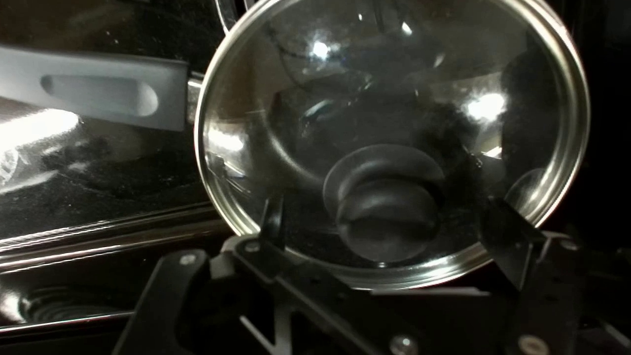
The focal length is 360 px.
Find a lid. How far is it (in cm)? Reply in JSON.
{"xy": [393, 109], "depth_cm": 18.5}
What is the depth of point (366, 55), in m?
0.16
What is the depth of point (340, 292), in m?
0.09
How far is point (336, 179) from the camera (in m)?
0.16
